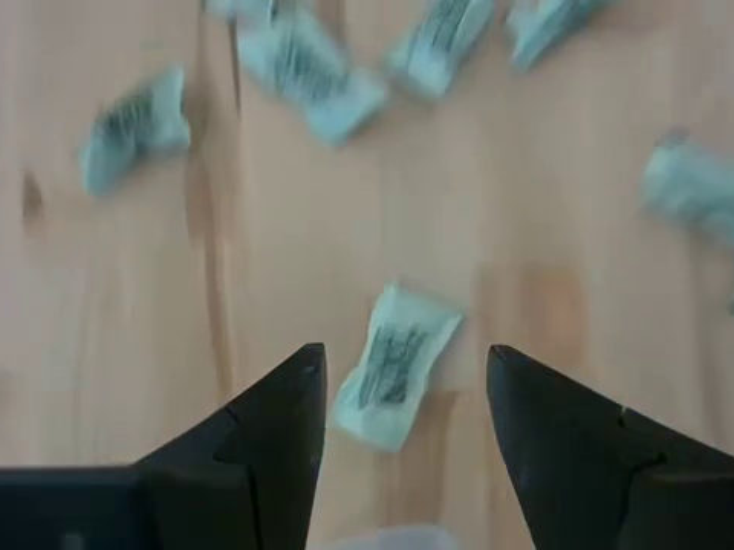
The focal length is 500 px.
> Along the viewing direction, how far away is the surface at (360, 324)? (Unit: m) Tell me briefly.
The range from the camera to the surface at (360, 324) is 0.191 m.
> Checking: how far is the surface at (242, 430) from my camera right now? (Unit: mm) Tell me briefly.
The camera is separated from the surface at (242, 430) by 67 mm.
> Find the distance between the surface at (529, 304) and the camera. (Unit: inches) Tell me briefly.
The distance between the lens and the surface at (529, 304) is 7.6 in.
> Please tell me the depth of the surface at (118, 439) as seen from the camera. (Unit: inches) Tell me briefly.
From where the picture was taken, the surface at (118, 439) is about 7.4 in away.
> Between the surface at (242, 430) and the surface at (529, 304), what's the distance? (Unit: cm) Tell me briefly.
Measured in 3D, the distance from the surface at (242, 430) to the surface at (529, 304) is 15.0 cm.
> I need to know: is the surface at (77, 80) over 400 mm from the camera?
no
